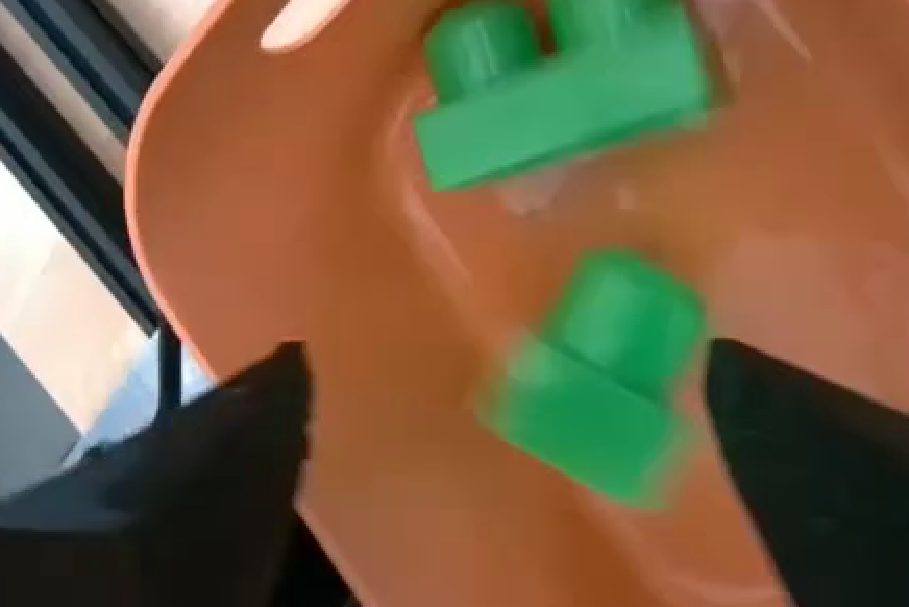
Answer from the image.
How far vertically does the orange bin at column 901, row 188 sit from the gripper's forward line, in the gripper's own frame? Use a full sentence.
On the wrist cam picture, the orange bin at column 901, row 188 is away from where the fingers aim, vertically, by 0.019 m up.
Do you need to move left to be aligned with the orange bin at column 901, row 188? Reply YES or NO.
NO
